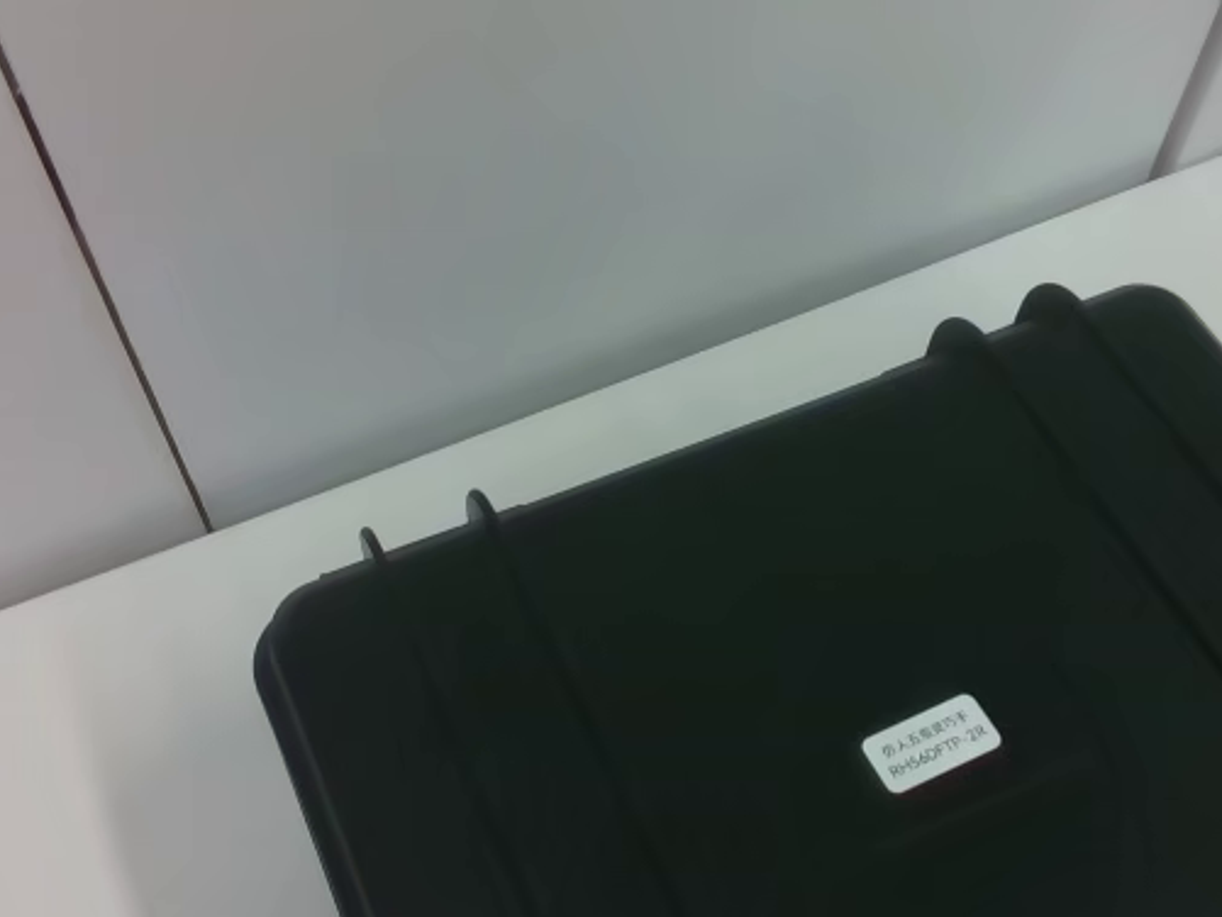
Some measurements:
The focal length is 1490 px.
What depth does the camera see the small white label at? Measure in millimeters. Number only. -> 335
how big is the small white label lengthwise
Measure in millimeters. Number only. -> 28
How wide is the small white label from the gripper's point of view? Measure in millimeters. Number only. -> 14
